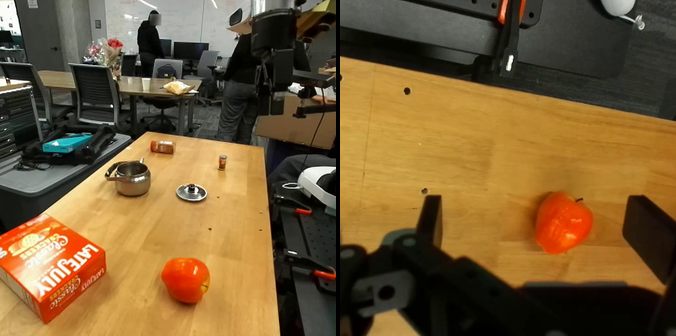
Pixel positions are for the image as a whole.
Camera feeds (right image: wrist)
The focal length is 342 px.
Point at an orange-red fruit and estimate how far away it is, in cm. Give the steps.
Pixel: (564, 222)
Opposite edges: (564, 192), (564, 252)
Span in the image = 252 - 192 = 60 px
Real span ~ 8.3 cm
Depth = focal length * real span / span in the image = 342 * 8.3 / 60 = 47.3 cm
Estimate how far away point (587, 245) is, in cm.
55.1
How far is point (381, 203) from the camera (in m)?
0.444
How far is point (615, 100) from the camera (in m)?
1.428
